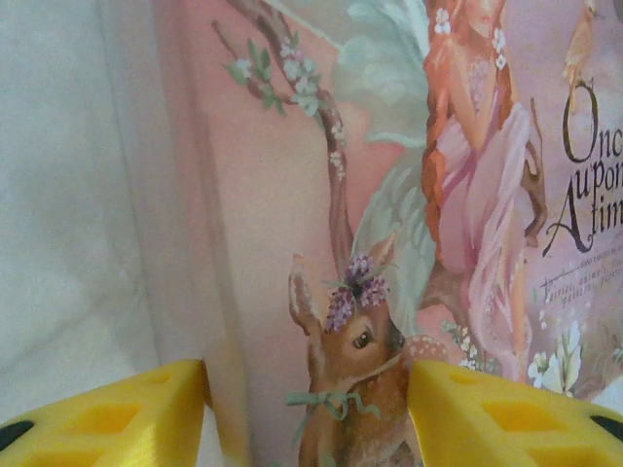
Q: Between the bare worktop near (x=68, y=195) and the tin near (x=389, y=195), which is at greater depth?
A. the bare worktop
B. the tin
A: A
Q: What distance separates point (x=531, y=320) from the camera?
A. 4.8 in
B. 7.1 in
A: A
Q: distance from point (x=110, y=273) to point (x=531, y=320)?
A. 23.4 in
B. 48.2 in
C. 11.3 in
D. 5.5 in
A: D
Q: I need to know: is point (x=147, y=265) over 3 in from the camera?
A. Yes
B. No
A: A
Q: What depth would a depth sensor at the camera report for point (x=411, y=413)?
A. 1.6 in
B. 2.4 in
C. 3.7 in
D. 1.1 in
A: C
Q: the camera and point (x=89, y=36) less than 3 in apart?
A. Yes
B. No
A: B
